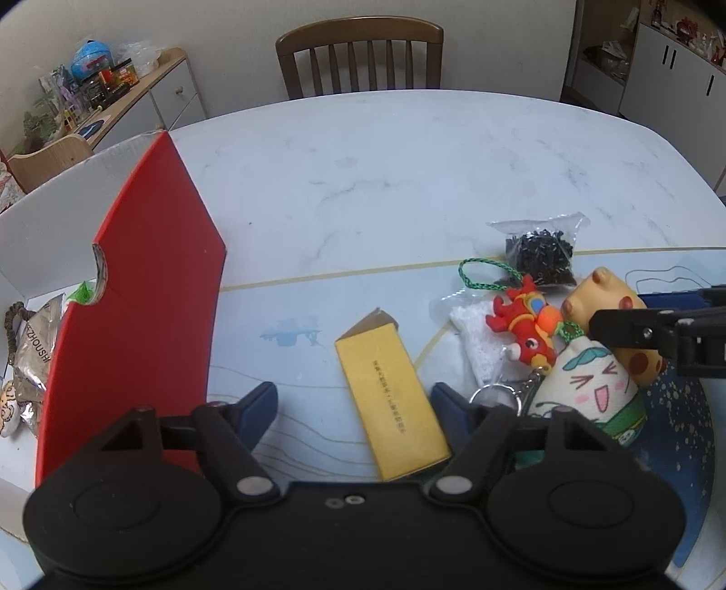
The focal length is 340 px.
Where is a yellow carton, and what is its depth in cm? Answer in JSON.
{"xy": [407, 439], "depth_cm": 13.1}
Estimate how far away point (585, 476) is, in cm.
5.2
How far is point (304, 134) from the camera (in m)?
0.33
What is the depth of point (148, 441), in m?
0.07
